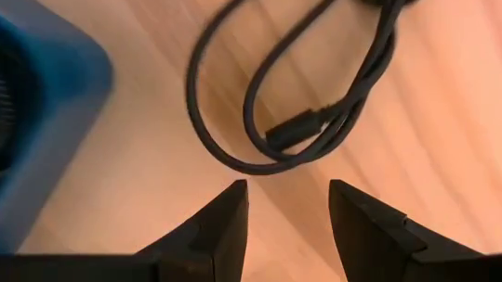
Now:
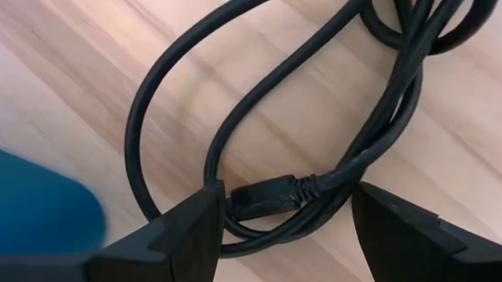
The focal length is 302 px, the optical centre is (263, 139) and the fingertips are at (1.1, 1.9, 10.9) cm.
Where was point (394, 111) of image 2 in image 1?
[378, 55]
